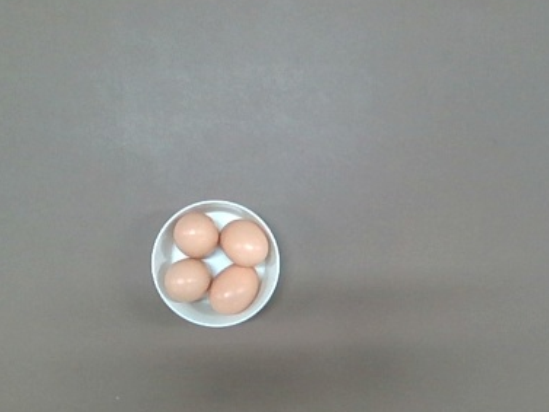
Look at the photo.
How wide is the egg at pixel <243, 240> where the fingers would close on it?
1.8 inches.

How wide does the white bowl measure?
4.7 inches.

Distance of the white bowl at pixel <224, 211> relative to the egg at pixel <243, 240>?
1.7 inches.

